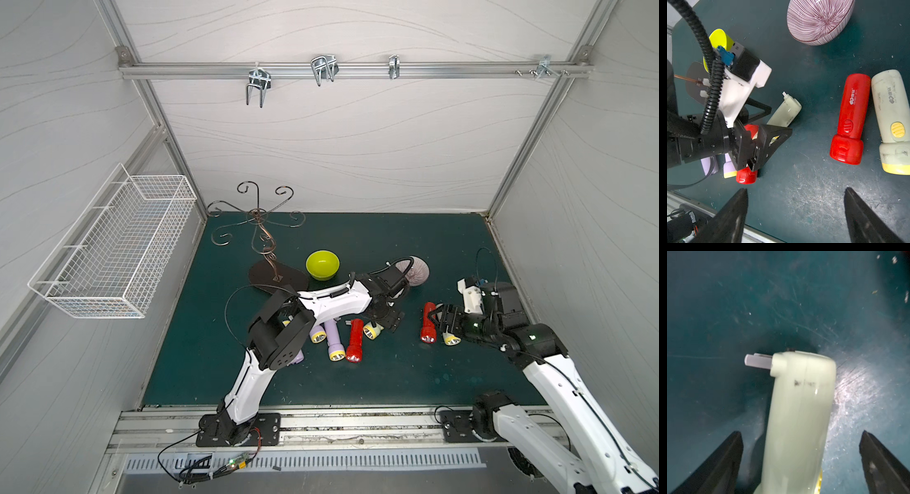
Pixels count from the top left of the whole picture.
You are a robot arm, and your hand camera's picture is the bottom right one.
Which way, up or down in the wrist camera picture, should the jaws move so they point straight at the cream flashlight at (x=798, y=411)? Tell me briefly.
Up from the camera's view.

